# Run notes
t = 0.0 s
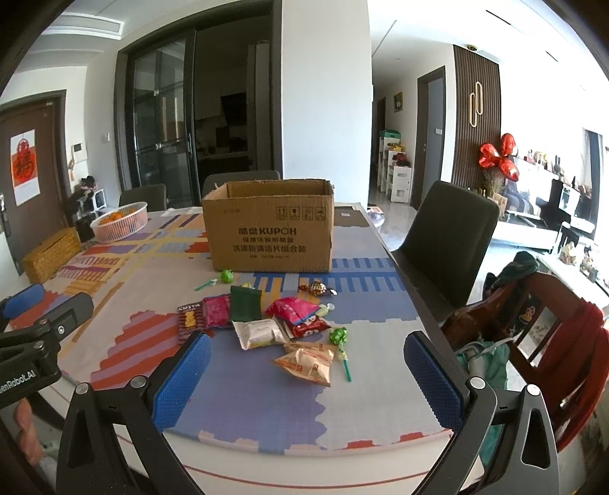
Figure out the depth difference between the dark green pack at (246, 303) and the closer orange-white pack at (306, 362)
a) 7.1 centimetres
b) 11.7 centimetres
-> b
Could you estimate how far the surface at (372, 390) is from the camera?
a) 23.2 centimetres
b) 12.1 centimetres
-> a
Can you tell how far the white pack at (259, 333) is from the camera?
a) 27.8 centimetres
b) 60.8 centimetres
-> a
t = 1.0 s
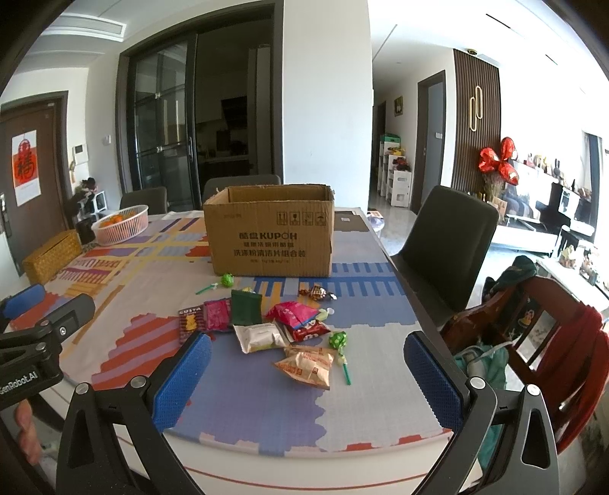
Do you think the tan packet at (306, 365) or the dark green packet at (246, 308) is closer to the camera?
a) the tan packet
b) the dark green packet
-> a
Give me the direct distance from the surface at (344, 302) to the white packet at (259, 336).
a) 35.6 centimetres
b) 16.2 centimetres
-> b
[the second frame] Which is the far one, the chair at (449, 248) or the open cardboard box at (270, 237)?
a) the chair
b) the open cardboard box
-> a
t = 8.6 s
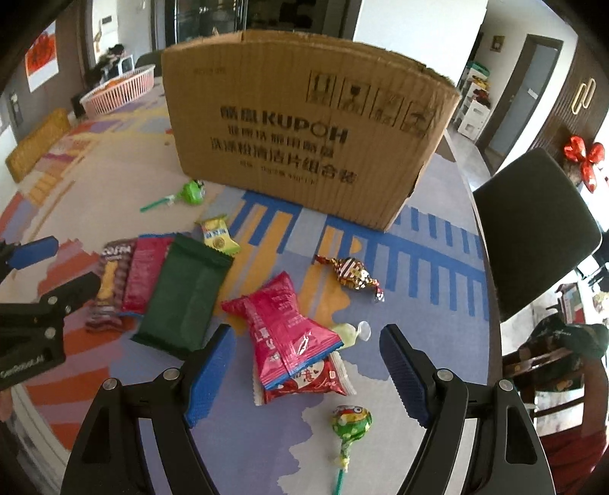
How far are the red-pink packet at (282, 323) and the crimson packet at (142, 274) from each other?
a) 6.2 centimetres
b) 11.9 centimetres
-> b
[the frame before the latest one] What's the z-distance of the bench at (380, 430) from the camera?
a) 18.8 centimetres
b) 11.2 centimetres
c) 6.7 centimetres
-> a
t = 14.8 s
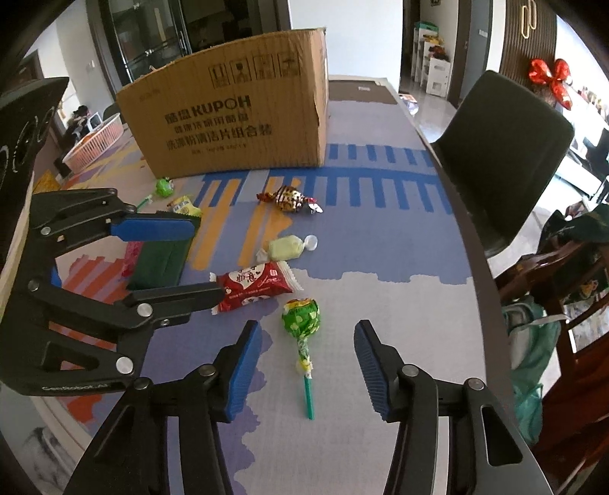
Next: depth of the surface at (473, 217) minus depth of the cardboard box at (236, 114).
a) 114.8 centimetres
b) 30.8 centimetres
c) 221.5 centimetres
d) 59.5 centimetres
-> b
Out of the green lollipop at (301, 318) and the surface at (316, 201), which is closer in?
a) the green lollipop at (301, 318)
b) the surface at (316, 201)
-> a
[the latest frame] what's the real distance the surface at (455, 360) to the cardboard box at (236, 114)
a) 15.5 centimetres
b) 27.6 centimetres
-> b
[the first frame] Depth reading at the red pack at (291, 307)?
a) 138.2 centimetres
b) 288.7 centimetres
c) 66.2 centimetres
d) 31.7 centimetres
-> d
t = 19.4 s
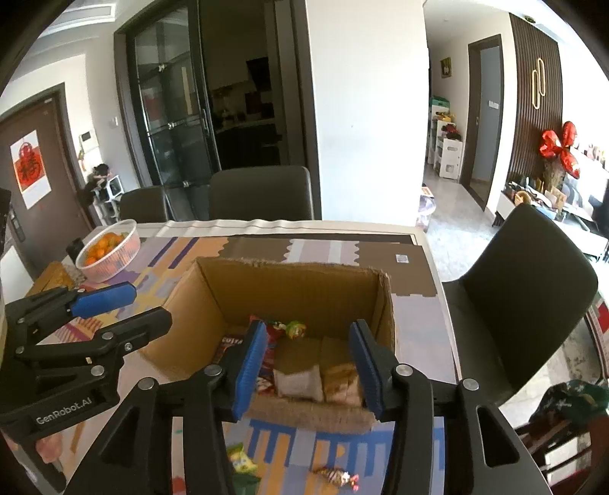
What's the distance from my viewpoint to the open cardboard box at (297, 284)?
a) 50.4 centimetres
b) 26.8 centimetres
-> b
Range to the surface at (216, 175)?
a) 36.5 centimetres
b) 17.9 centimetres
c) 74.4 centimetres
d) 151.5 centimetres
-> c
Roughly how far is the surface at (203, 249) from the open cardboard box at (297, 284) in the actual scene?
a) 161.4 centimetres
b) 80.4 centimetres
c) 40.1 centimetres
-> c
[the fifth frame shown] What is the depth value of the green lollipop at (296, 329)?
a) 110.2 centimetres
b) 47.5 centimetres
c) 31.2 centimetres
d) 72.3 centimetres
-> c
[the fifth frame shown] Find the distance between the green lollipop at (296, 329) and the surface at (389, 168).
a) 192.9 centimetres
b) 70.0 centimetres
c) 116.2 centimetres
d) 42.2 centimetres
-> c
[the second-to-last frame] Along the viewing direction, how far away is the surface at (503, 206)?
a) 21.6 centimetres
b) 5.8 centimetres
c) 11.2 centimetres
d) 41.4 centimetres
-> d
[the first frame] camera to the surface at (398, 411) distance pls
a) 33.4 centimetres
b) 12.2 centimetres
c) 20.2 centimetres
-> c
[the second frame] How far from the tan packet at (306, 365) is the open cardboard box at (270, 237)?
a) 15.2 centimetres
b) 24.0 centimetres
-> b
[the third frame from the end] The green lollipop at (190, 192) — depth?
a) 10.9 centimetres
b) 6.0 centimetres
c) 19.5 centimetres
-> c
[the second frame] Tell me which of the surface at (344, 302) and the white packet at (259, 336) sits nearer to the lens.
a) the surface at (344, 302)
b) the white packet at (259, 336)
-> b
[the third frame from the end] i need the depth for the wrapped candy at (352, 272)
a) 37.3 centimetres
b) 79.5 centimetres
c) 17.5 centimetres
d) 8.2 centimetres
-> c
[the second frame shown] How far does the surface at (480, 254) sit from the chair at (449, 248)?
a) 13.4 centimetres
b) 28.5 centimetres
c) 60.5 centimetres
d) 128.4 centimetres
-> a
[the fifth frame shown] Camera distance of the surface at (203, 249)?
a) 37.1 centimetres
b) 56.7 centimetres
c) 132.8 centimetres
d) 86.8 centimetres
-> b
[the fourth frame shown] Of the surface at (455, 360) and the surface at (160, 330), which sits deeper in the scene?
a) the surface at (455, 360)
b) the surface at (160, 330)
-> b
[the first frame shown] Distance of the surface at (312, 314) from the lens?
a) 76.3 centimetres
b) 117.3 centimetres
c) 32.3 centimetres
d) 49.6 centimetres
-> c
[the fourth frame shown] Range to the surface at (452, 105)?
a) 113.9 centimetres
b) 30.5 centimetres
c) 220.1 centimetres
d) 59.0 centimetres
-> c
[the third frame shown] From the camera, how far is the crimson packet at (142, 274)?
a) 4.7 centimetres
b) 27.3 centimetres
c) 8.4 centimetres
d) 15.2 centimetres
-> d
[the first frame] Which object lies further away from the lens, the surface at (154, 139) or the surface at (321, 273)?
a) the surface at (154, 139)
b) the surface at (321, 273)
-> a
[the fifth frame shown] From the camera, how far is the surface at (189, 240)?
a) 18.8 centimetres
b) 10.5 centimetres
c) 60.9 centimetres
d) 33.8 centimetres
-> c
